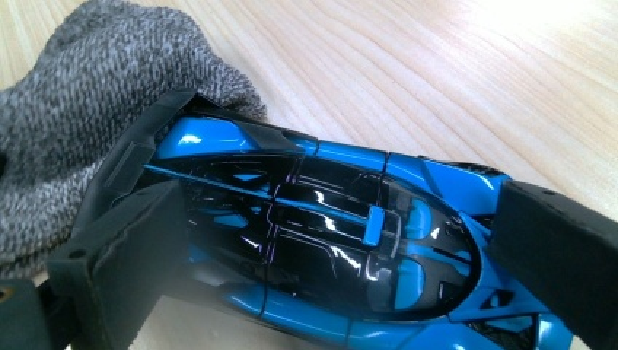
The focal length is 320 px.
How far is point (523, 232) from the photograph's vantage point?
2.87 inches

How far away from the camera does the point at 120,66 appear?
118 millimetres

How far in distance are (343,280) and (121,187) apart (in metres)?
0.076

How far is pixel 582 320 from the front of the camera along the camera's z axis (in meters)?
0.061

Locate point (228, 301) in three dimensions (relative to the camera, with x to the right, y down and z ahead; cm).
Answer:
(-2.3, 3.6, 9.1)

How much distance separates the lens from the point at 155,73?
12.2 cm

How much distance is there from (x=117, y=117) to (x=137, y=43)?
0.097 feet

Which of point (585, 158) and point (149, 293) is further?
point (585, 158)

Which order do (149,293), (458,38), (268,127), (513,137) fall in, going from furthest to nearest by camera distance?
(458,38)
(513,137)
(268,127)
(149,293)

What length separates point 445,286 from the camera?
0.087 meters

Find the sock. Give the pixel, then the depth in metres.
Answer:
(59,110), 0.117 metres

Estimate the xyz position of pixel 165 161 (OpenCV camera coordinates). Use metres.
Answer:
(-0.049, -0.005, 0.108)

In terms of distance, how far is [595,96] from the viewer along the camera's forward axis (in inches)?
5.67

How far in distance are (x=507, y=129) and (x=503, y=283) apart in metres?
0.080

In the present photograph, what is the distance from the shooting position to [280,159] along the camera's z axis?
0.102 m

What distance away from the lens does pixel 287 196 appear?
0.092 metres

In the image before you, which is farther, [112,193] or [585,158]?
[585,158]

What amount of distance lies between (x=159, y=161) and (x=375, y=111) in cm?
9.5
